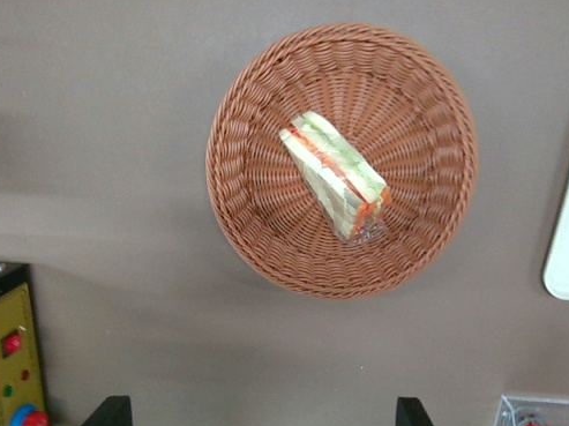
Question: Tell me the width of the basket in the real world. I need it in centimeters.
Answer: Approx. 29.4 centimeters

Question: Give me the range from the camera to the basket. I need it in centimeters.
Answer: Approx. 54.4 centimeters

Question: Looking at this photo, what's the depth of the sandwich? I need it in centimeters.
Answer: Approx. 43.4 centimeters

